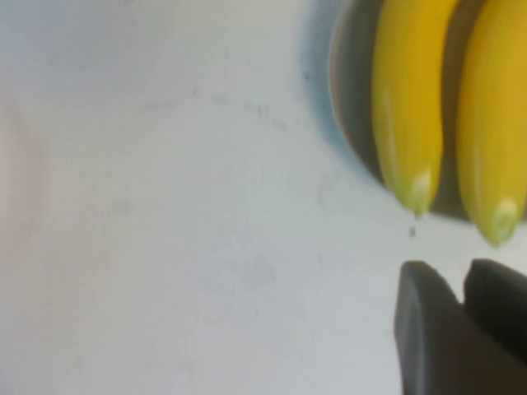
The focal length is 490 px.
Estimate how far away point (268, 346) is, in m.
0.32
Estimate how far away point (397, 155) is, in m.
0.27
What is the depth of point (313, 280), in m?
0.32
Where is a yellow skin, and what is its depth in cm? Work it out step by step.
Location: (412, 29)
Edge pixels: (372, 101), (441, 108)
Apparent size = sqrt((441 - 372)^2 + (108 - 101)^2) = 69 px
True size: about 3.6 cm
Depth = focal length * true size / apparent size = 490 * 3.6 / 69 = 25.6 cm
